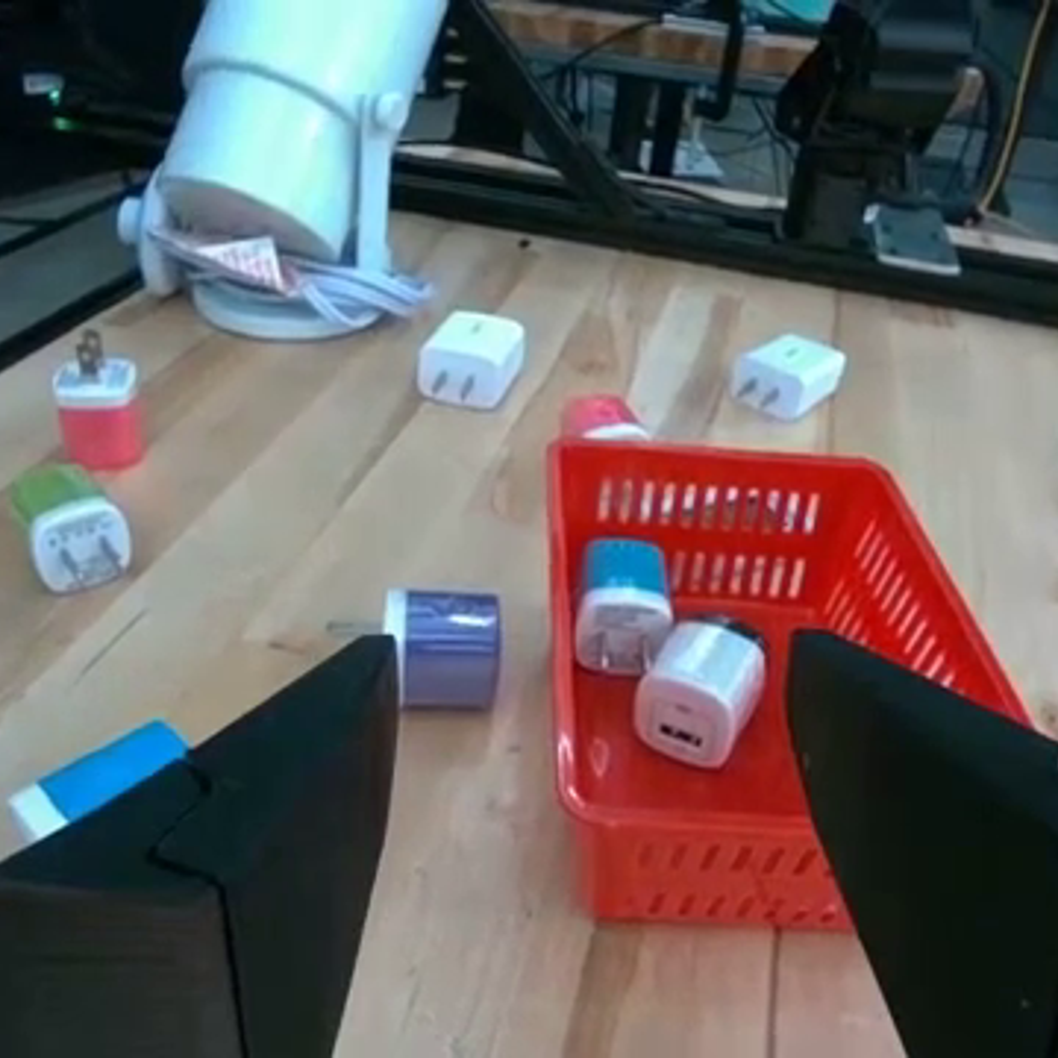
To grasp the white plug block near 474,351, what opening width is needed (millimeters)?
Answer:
44
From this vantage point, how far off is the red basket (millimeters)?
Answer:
328
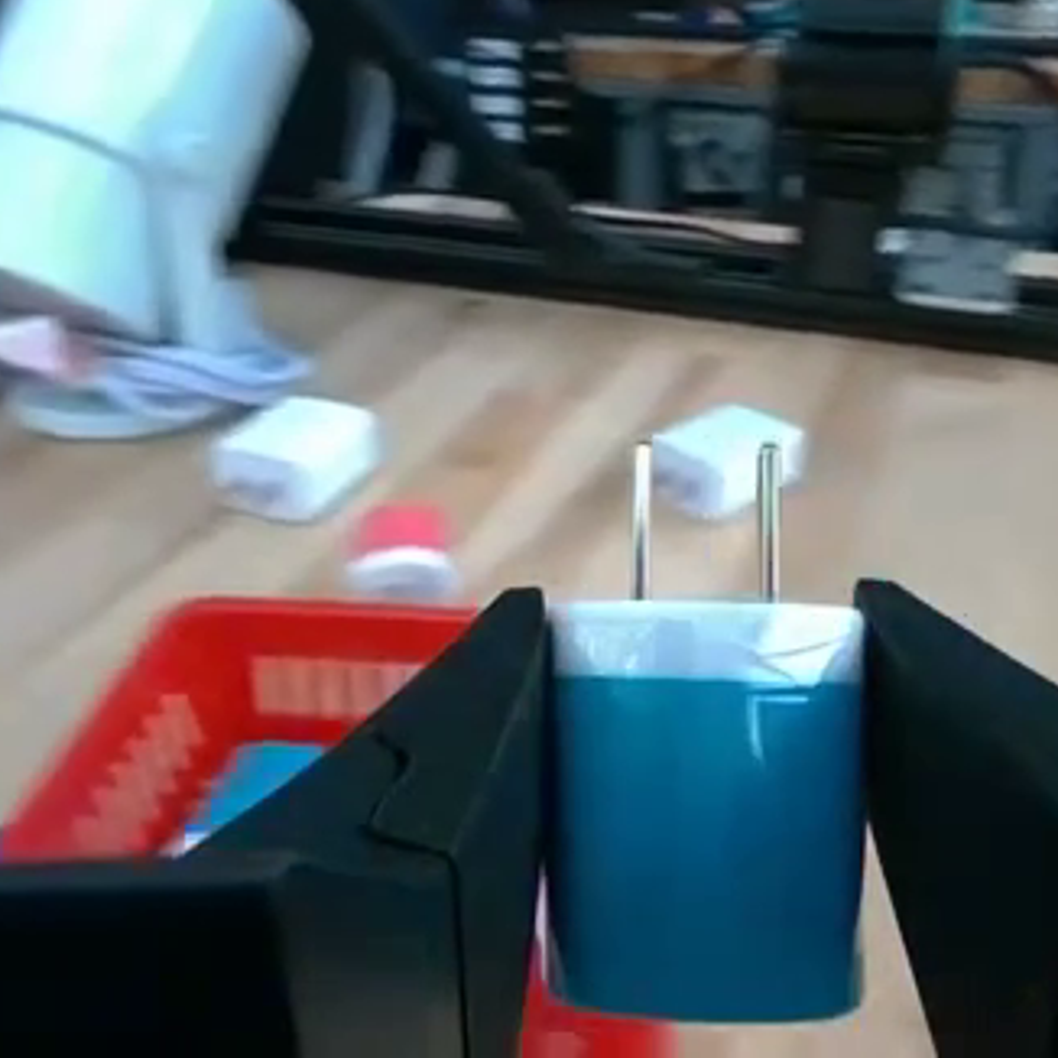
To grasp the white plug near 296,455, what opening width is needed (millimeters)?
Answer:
58
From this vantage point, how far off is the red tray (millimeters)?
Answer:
236
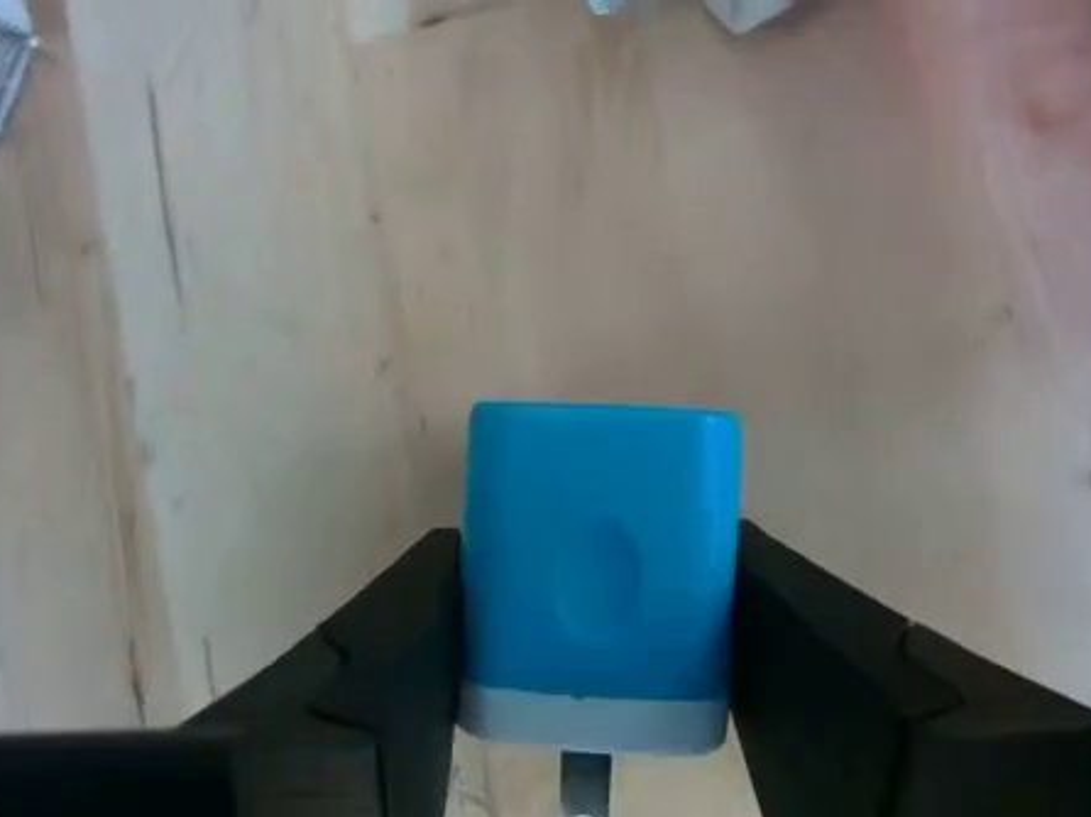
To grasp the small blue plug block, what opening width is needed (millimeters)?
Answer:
30
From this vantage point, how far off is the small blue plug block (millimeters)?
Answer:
89
